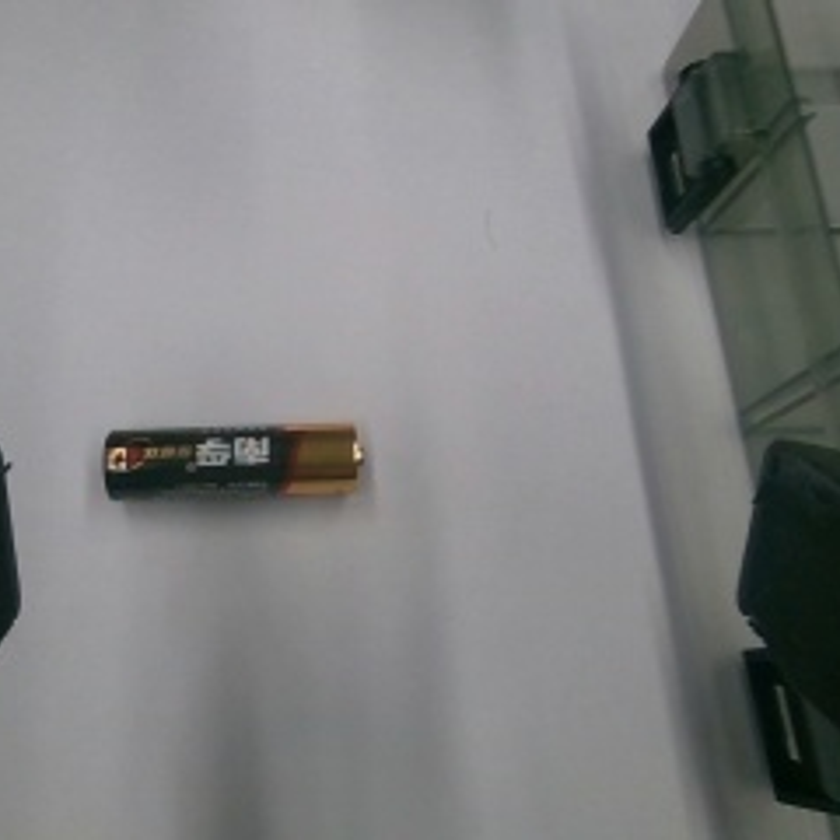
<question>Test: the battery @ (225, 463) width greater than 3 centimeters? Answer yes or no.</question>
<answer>no</answer>
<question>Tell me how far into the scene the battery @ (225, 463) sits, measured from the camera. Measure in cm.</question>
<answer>I'd estimate 14.5 centimeters.</answer>
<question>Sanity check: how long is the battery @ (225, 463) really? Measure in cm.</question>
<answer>4.9 centimeters end to end.</answer>
